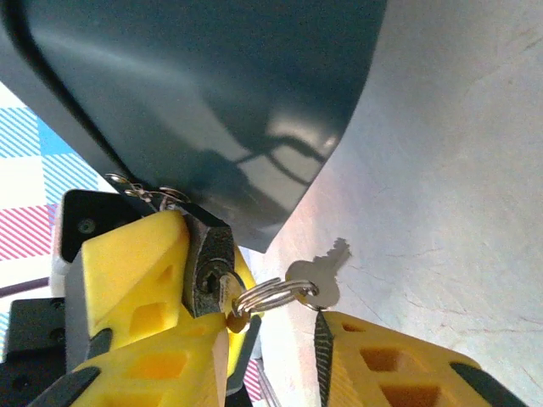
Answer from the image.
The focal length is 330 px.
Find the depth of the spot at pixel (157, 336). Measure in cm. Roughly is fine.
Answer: Around 8 cm.
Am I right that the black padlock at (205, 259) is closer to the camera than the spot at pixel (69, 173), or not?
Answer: Yes.
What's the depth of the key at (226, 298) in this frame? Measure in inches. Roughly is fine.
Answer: Around 4 in.
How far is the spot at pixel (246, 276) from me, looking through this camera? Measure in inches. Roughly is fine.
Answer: The camera is 4 in from the spot at pixel (246, 276).
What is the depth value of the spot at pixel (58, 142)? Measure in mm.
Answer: The camera is 592 mm from the spot at pixel (58, 142).
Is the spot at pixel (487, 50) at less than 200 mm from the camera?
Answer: Yes.
